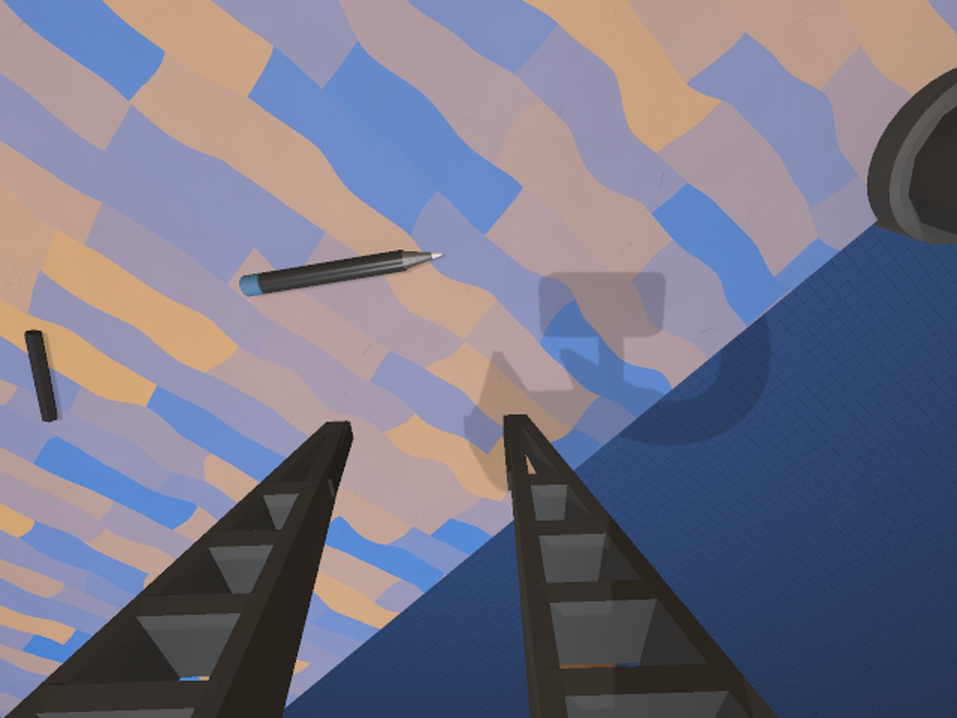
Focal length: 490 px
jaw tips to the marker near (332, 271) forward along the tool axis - 7.1 in
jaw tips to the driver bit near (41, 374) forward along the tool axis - 7.2 in
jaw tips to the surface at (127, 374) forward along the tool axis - 7.5 in
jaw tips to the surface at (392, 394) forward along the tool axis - 7.4 in
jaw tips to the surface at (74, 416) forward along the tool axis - 7.4 in
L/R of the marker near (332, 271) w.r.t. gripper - left
